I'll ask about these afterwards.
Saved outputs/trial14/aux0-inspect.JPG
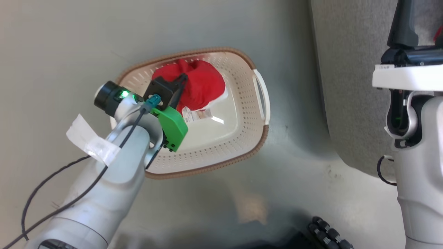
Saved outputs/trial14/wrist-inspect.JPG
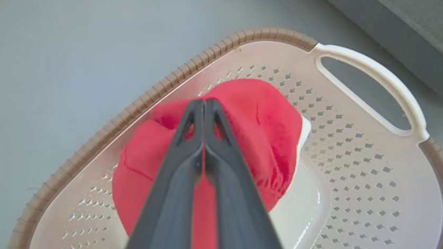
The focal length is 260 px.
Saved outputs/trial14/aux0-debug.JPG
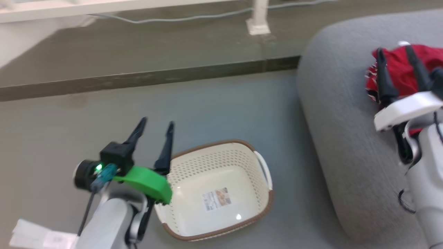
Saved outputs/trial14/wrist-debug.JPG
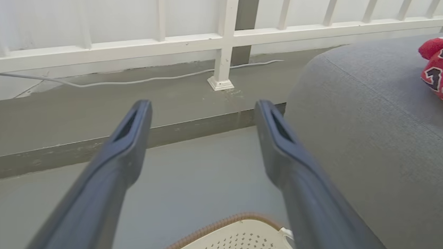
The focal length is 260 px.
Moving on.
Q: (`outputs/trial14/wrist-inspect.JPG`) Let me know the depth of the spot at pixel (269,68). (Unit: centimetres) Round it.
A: The depth is 23 cm.
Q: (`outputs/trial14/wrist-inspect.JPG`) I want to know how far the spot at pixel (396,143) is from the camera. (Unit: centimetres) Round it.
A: About 22 cm from the camera.
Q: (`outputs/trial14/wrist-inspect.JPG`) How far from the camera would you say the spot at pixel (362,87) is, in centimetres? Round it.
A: I'd say 40 cm.
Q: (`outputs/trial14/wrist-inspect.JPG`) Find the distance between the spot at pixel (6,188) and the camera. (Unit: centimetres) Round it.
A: About 28 cm.
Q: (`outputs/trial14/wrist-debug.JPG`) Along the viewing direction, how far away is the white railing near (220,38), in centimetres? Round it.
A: About 76 cm.
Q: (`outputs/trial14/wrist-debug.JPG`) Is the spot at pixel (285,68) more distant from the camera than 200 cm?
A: No.
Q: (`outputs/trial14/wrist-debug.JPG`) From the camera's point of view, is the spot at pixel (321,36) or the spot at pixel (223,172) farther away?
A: My answer is the spot at pixel (321,36).
